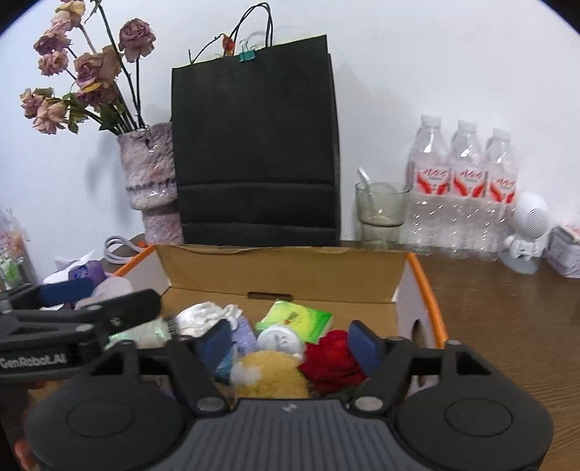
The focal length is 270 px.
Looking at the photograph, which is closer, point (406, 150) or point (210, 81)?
point (210, 81)

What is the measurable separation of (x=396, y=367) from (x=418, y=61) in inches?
17.62

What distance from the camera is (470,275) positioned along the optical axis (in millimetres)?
345

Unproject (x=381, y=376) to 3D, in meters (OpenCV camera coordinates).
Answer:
(0.025, 0.032, 0.068)

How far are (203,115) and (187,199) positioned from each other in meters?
0.135

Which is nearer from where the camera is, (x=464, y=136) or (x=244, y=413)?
(x=244, y=413)

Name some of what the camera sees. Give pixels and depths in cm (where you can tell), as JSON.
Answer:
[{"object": "box", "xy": [283, 272], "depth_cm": 31.2}, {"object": "glass", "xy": [379, 207]}, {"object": "green packet", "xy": [294, 319]}, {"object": "white figurine", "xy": [526, 232]}, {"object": "white round lid", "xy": [279, 339], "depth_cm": 22.6}]

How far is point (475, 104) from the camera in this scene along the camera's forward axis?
0.303 meters

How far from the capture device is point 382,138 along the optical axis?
0.386 metres

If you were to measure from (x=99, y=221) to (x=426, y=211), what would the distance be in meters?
0.840

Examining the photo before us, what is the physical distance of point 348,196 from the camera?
1.450ft

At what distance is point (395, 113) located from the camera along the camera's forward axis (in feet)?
1.177

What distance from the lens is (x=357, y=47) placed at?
31.8 centimetres

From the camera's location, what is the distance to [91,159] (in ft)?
1.861

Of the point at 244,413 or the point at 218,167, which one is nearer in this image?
the point at 244,413

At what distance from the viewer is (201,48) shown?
36.9 centimetres

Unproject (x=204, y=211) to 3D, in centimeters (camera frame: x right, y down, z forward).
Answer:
(-13.5, -7.8, 40.2)

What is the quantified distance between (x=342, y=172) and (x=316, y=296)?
22.8 cm
